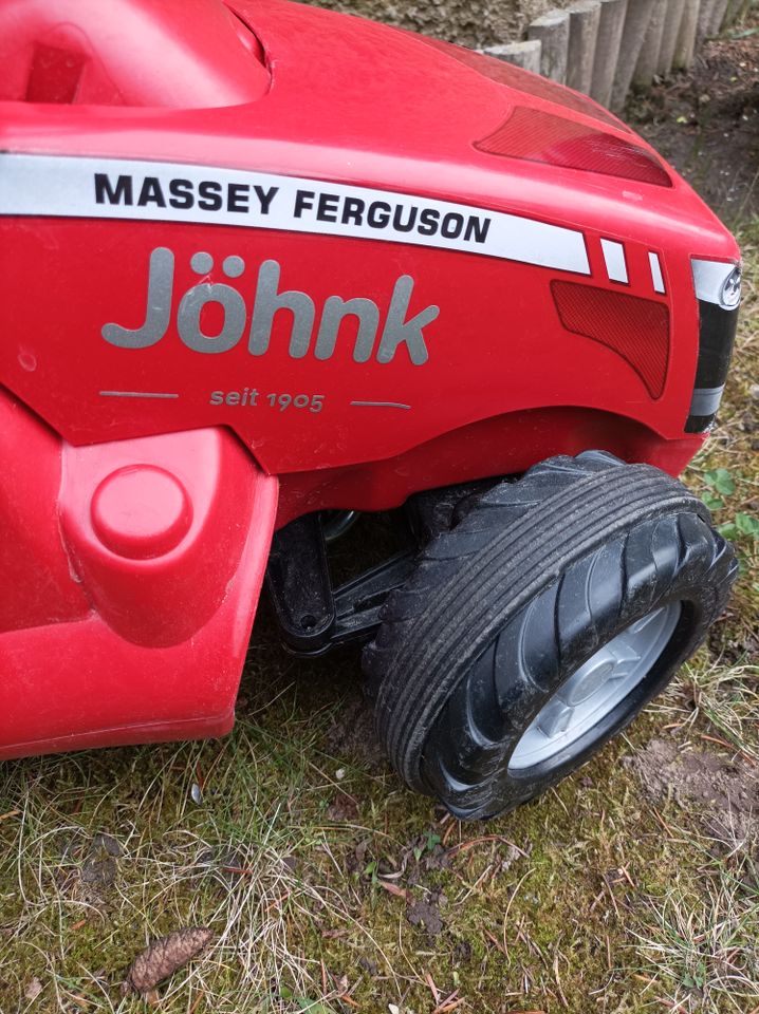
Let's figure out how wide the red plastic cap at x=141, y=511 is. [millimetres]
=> Approximately 48mm.
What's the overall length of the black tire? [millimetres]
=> Approximately 206mm.
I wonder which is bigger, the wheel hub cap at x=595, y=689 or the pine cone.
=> The wheel hub cap.
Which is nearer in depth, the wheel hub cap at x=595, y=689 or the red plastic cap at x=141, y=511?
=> The red plastic cap.
